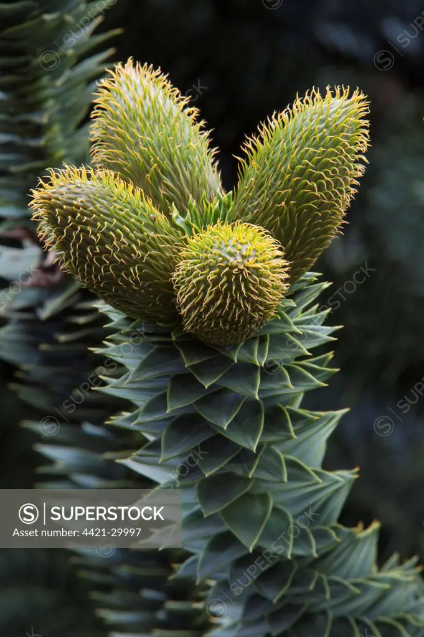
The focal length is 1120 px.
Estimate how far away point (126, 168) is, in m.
0.573
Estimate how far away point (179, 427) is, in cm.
60.7
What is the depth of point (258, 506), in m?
0.624
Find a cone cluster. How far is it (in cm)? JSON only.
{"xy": [186, 186], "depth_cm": 58.1}
